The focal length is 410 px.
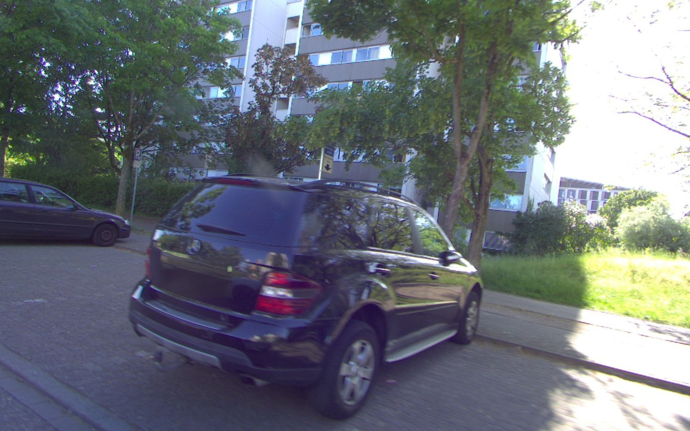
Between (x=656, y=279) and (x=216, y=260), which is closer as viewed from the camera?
(x=216, y=260)

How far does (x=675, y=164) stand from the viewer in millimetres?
12777

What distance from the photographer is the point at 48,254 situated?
28.8 ft

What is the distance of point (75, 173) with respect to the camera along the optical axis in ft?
86.0

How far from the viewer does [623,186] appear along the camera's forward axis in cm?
1371

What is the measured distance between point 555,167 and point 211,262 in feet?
151

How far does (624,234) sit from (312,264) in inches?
2166

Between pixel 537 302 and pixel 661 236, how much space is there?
45187mm

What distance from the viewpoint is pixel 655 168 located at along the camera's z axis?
1218cm

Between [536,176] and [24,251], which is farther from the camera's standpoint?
[536,176]

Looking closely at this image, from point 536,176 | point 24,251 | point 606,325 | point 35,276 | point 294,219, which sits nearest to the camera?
point 294,219

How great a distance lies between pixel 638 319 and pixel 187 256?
10.3 m

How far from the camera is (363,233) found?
3.26m

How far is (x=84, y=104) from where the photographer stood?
28.4 meters

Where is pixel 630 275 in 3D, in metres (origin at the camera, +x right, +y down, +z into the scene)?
(9.41, 1.91, 13.24)

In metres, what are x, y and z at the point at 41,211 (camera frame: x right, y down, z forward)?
(-6.69, -0.06, 9.42)

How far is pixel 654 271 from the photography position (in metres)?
13.5

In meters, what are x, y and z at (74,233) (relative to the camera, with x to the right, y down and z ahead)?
(-6.39, 0.42, 10.05)

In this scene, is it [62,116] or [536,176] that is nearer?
[62,116]

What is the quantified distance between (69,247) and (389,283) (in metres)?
9.63

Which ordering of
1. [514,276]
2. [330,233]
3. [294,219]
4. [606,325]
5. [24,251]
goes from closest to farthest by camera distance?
[294,219] → [330,233] → [606,325] → [24,251] → [514,276]

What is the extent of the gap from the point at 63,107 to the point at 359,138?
23113mm

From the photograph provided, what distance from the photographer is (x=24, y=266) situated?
737cm
